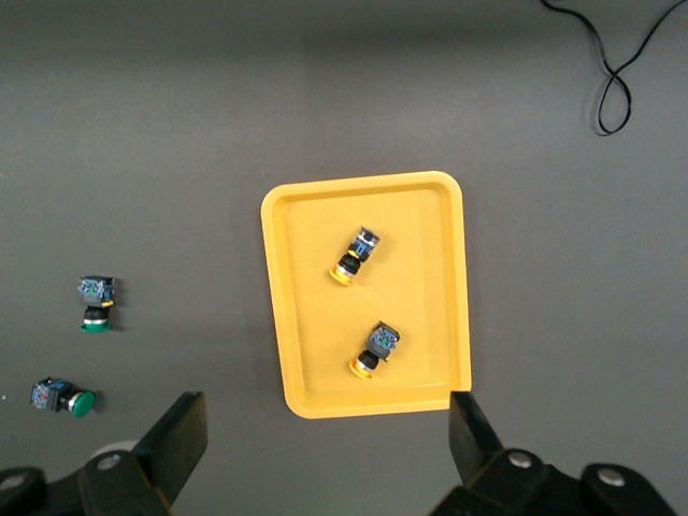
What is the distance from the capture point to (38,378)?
2.104 ft

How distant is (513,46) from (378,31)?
17.5cm

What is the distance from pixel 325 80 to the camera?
1.809ft

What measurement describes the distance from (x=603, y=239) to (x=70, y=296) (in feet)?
2.541

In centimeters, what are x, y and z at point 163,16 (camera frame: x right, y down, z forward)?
(-24.3, -32.3, 54.7)

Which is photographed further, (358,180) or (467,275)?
(467,275)

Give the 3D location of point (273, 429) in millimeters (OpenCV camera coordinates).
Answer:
(-113, 262, 640)

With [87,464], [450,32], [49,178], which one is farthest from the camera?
[49,178]

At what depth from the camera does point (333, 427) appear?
2.084 feet

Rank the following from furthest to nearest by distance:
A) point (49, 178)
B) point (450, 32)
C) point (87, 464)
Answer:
point (49, 178)
point (450, 32)
point (87, 464)

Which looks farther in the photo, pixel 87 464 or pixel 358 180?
pixel 358 180

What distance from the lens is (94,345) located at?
62.9 centimetres

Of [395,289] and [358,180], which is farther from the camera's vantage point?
[395,289]

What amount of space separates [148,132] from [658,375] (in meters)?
0.806

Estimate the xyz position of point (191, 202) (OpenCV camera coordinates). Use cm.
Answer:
(-21.9, -8.1, 58.6)

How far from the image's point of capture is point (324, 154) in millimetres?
567

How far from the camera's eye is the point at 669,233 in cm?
56.6

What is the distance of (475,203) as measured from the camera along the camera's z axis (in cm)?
57.0

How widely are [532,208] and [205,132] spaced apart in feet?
1.509

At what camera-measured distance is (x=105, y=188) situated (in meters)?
0.588

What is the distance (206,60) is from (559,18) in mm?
463

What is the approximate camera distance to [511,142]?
555mm

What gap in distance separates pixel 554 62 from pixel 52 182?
2.325ft
